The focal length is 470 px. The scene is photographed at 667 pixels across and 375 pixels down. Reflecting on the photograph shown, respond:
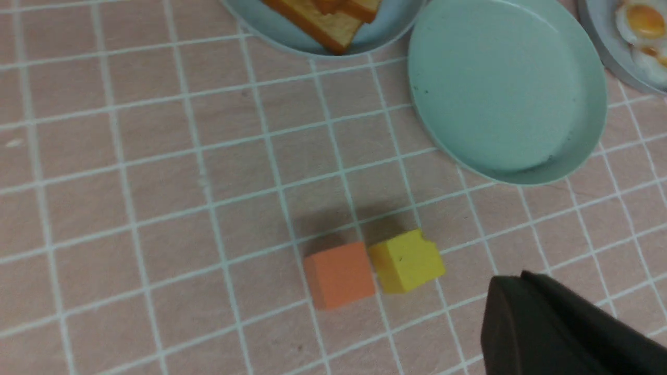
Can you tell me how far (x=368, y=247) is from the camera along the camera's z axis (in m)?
0.33

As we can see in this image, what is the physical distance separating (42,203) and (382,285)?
0.22 metres

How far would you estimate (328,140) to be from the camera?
1.146 ft

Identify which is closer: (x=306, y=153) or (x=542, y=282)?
(x=542, y=282)

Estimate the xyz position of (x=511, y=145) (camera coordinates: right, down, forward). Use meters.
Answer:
(0.147, -0.041, 0.396)

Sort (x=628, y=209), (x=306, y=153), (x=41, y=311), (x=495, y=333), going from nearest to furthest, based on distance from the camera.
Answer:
(x=495, y=333), (x=41, y=311), (x=306, y=153), (x=628, y=209)

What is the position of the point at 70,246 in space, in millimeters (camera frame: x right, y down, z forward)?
(-161, 32, 287)

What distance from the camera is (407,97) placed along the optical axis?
37.6 cm

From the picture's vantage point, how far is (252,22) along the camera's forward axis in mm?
342

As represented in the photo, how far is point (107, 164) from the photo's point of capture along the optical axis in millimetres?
303

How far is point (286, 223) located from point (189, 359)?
10.5 centimetres

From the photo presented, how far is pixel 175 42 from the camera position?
33.5cm

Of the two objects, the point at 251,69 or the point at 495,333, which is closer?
the point at 495,333

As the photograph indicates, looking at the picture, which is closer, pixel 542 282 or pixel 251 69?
pixel 542 282

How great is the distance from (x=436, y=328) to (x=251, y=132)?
0.19 m

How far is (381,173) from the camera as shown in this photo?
35.5cm

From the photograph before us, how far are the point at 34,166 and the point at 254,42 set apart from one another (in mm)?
168

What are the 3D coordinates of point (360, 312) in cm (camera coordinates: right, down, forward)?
(1.7, 8.3, 32.7)

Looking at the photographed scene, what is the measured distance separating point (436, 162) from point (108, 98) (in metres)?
0.24

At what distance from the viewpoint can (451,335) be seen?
0.34 metres

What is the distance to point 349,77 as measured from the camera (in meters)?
0.37

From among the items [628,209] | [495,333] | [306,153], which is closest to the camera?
[495,333]

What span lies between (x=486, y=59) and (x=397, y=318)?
0.786ft
